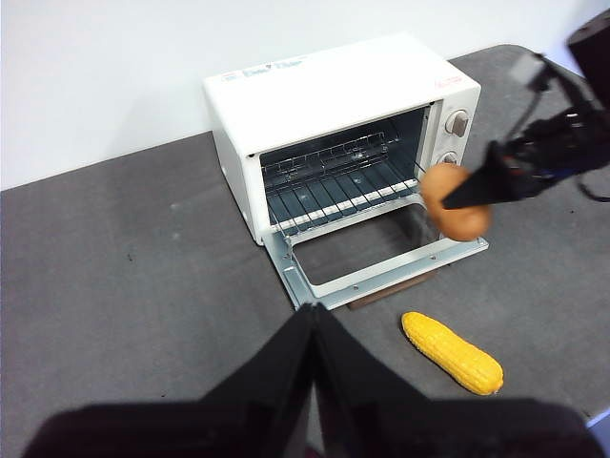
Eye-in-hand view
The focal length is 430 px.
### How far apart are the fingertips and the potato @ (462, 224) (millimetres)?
402 millimetres.

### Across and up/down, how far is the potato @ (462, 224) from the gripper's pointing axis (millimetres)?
Right 168 millimetres; down 94 millimetres.

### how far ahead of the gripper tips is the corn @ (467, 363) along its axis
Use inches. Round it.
12 inches.

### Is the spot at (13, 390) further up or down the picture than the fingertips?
Down.

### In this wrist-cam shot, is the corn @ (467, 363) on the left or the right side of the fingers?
Right.

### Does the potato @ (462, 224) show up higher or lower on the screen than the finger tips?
Higher.

